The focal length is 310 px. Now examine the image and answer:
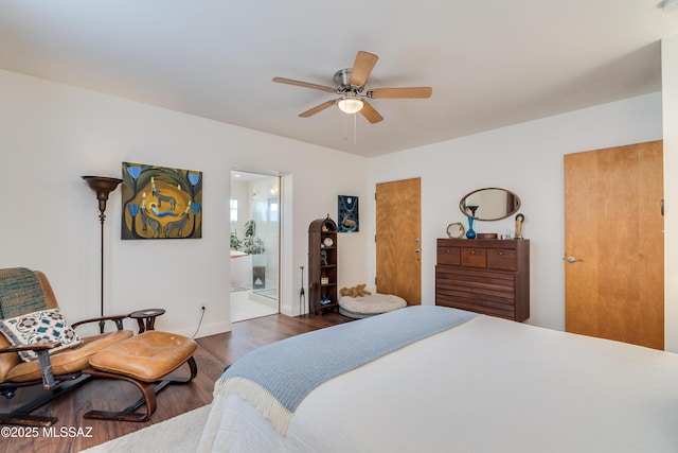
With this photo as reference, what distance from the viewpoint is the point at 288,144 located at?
4410mm

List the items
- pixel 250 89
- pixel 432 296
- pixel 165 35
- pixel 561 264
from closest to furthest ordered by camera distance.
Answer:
pixel 165 35
pixel 250 89
pixel 561 264
pixel 432 296

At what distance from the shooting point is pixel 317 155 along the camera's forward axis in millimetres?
4758

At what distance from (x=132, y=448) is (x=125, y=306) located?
1690 mm

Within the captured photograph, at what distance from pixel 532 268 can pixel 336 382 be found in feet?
10.9

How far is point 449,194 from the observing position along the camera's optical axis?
443cm

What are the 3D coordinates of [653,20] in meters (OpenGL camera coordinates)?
(1.94, 1.27, -1.94)

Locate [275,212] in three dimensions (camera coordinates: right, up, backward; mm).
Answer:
(-968, 211, -4832)

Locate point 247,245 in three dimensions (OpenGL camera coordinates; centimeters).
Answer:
(-187, -39, -644)

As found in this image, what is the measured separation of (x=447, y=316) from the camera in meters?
2.20

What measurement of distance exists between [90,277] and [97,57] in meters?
1.88

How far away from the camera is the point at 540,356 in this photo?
156 centimetres

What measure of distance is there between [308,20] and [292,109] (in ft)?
4.64

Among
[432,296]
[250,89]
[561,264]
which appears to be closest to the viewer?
[250,89]

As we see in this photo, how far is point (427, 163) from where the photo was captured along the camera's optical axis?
185 inches

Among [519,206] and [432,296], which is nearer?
[519,206]

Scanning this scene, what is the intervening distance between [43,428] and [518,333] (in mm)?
2957

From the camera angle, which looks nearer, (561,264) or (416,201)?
(561,264)

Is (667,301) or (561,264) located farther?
(561,264)

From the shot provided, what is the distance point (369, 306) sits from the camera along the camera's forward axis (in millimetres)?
4309

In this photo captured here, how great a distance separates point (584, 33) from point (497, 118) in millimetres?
1531

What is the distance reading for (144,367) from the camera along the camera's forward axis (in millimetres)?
2023

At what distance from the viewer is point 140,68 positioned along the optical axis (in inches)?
98.3
